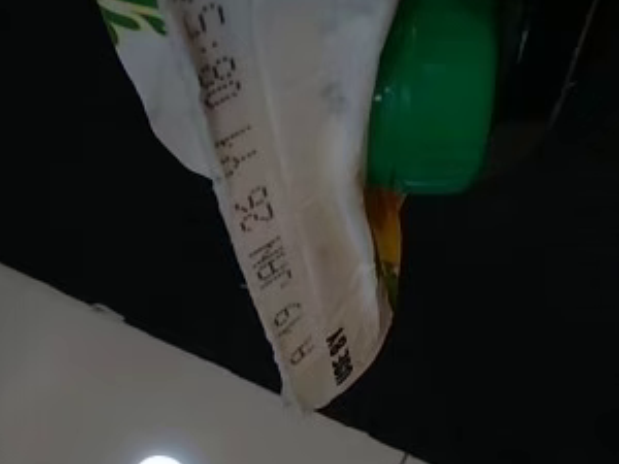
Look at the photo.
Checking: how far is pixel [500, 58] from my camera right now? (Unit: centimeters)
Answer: Around 7.5 cm.
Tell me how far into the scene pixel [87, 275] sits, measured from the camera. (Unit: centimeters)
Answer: I'd estimate 68.0 cm.
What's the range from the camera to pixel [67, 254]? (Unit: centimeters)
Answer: I'd say 67.9 cm.
